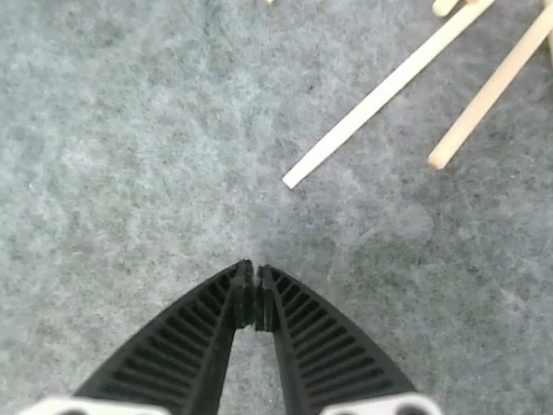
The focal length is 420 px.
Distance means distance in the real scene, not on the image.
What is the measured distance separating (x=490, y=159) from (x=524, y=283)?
0.040m

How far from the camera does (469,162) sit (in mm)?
134

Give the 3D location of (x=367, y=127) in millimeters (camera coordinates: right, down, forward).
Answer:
(29, -26, 136)

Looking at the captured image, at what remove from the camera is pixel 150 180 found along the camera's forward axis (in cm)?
13.8

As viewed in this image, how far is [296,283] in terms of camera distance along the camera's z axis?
0.381 feet

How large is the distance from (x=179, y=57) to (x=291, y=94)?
0.039 meters

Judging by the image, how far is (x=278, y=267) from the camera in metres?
0.135

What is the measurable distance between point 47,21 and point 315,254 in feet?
0.389

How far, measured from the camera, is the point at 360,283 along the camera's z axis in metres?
0.134

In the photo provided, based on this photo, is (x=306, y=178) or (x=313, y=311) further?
(x=306, y=178)

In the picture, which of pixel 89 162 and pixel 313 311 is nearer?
pixel 313 311

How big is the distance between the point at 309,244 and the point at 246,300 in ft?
0.097

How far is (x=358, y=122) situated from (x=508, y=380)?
0.303 ft

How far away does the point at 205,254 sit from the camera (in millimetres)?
136

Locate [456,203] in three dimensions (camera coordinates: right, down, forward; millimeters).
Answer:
(57, -1, 134)

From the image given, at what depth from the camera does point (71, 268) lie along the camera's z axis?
0.138 metres

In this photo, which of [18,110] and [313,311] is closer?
[313,311]

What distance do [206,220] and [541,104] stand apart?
0.114 meters

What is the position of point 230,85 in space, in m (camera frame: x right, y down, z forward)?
(-0.015, -0.040, 0.138)

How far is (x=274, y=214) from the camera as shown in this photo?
0.136 meters

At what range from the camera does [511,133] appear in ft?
0.441
